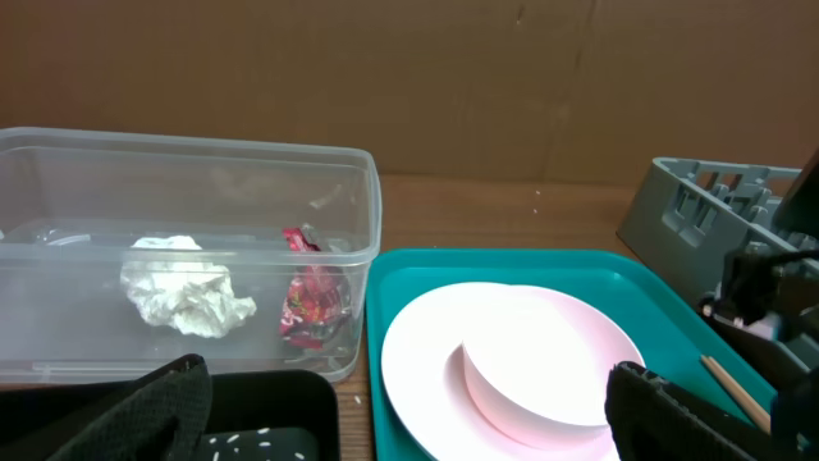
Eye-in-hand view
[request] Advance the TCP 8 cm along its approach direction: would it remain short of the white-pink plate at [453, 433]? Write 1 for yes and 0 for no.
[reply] 1
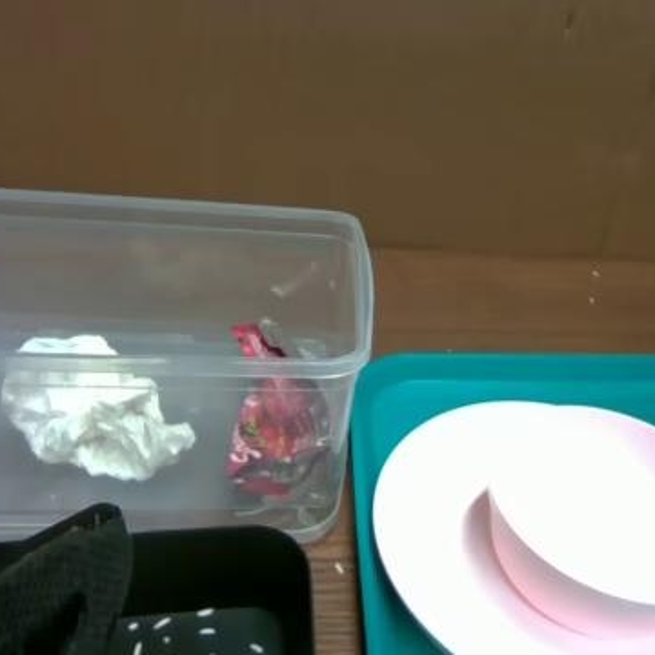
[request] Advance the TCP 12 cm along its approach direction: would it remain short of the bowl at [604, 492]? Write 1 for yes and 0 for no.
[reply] 1
